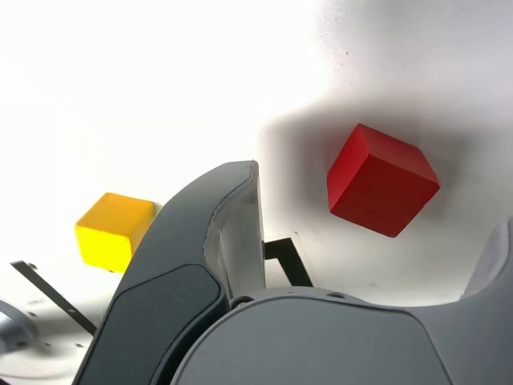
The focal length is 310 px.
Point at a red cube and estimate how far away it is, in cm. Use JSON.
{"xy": [382, 180], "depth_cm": 15.2}
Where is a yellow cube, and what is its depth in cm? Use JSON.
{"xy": [114, 229], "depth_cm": 21.0}
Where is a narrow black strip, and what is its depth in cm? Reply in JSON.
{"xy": [50, 295], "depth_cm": 34.1}
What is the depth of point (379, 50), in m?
0.157
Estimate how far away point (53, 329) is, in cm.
38.5
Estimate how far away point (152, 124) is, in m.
0.201
